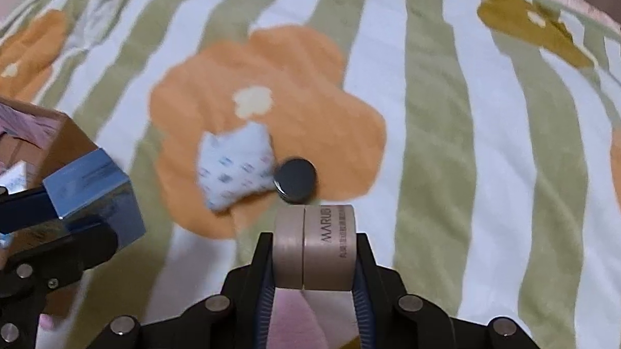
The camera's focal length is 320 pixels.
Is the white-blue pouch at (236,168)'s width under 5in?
yep
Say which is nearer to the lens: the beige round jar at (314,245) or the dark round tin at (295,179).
beige round jar
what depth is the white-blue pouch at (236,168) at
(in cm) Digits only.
24.9
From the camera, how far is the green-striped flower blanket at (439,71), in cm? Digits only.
33.8
